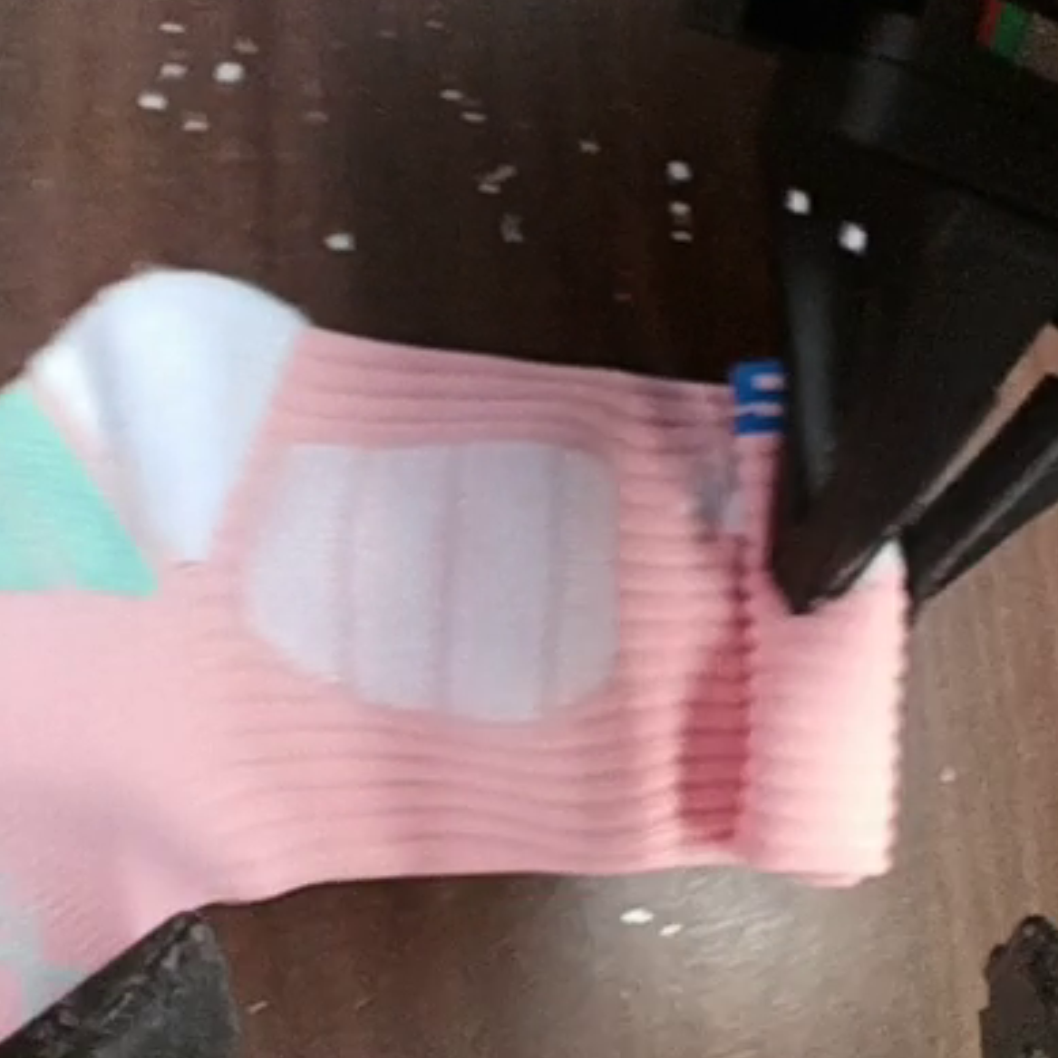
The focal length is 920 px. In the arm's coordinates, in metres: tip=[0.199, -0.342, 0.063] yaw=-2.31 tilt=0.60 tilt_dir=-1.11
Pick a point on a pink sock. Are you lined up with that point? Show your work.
Pink sock: pixel (469, 645)
Going straight down, the gripper lands at: (530, 864)
Gap right in the picture ≈ -0.011 m
Gap up in the picture ≈ 0.037 m
Picture right, in the arm's axes = (cos(yaw), sin(yaw)) = (cos(-2.31), sin(-2.31)) = (-0.674, -0.739)
Picture up, in the arm's axes = (-sin(yaw), cos(yaw)) = (0.739, -0.674)
Move = gap right × picture right + gap up × picture up = -0.011 × (-0.674, -0.739) + 0.037 × (0.739, -0.674) = (0.035, -0.017) m
New position = tip + move = (0.199, -0.342) + (0.035, -0.017) = (0.234, -0.359) m
Distance to move = √(0.035² + (-0.017)²) = 0.039 m
Lined up (within 0.02 m)? 0.039 ≥ 0.02, so no
